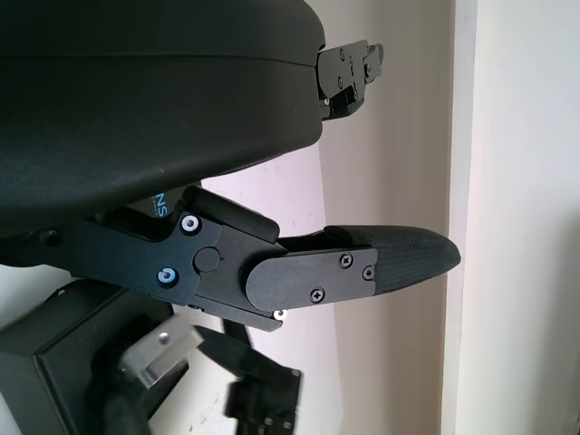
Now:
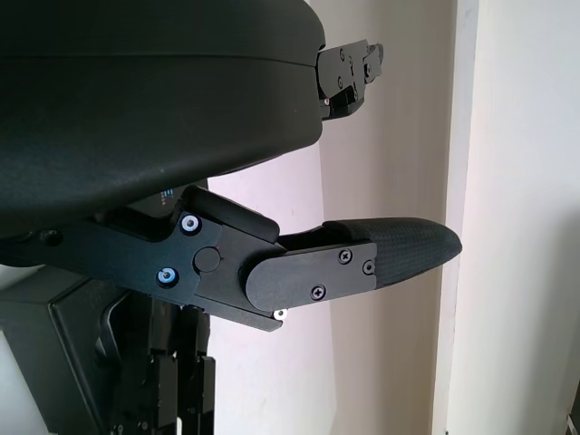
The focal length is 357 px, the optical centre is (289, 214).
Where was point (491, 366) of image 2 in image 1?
[499, 369]
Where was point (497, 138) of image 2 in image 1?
[500, 140]
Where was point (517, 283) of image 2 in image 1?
[524, 285]
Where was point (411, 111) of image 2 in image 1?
[411, 116]
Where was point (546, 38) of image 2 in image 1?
[547, 37]
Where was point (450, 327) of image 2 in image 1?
[456, 332]
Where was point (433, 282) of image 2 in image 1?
[438, 287]
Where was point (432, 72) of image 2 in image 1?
[431, 75]
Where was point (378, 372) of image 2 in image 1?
[384, 376]
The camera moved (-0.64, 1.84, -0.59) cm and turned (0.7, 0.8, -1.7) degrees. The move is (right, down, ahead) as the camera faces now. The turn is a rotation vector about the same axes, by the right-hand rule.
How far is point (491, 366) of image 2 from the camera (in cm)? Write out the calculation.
In image 1: (499, 369)
Lens distortion: small
With the camera's turn undone = (499, 369) rotated by (-0.7, -0.8, 1.7) degrees = (489, 379)
Parallax in y = 379 − 366 = 13 px
Pixels from centre = 379 − 214 = 165 px
Depth = (focal length × move down − pixels from centre × move ahead) ÷ parallax = (357 × 1.84 − 165 × (-0.59)) ÷ 13 = (656.88 − (-97.35)) ÷ 13 = 754.23 ÷ 13 = 58.0 cm
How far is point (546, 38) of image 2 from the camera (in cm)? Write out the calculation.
In image 1: (547, 37)
Lens distortion: small
With the camera's turn undone = (547, 37) rotated by (-0.7, -0.8, 1.7) degrees = (543, 52)
Parallax in y = 52 − 38 = 14 px
Pixels from centre = 52 − 214 = -162 px
Depth = (focal length × move down − pixels from centre × move ahead) ÷ parallax = (357 × 1.84 − (-162) × (-0.59)) ÷ 14 = (656.88 − 95.58) ÷ 14 = 561.3 ÷ 14 = 40.1 cm
